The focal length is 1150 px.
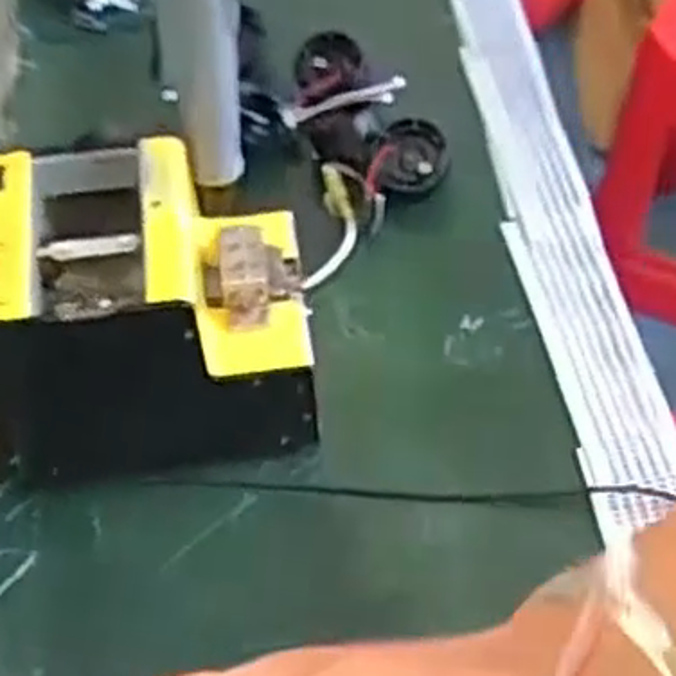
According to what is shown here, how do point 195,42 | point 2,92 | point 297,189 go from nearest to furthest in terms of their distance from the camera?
1. point 195,42
2. point 297,189
3. point 2,92

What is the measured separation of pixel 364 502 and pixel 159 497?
12.0 centimetres

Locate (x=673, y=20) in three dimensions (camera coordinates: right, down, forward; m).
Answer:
(0.385, -0.360, 1.335)

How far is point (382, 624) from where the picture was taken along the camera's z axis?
653 mm

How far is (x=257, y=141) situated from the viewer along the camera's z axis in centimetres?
84.7

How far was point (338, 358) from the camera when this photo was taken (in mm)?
727

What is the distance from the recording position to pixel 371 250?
2.657ft

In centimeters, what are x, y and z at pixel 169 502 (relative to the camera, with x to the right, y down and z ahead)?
(-9.8, 9.7, 68.0)

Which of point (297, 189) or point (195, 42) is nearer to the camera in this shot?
point (195, 42)

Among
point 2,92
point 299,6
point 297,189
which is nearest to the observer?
point 297,189

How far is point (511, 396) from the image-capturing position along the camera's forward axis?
0.696 metres

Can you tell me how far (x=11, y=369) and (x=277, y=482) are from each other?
0.533 feet

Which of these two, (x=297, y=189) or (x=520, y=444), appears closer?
(x=520, y=444)

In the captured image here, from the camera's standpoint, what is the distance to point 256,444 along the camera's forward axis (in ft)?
2.262

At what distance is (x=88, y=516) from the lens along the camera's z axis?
0.674m

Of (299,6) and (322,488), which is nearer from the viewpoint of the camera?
(322,488)

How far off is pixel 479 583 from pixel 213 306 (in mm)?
221

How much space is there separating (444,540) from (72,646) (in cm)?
21.6

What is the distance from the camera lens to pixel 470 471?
2.211ft

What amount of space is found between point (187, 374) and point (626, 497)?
0.874ft

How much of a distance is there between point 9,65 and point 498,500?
1.708ft

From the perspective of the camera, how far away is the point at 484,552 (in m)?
0.659

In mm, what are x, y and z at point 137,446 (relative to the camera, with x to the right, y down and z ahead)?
(-117, 65, 684)
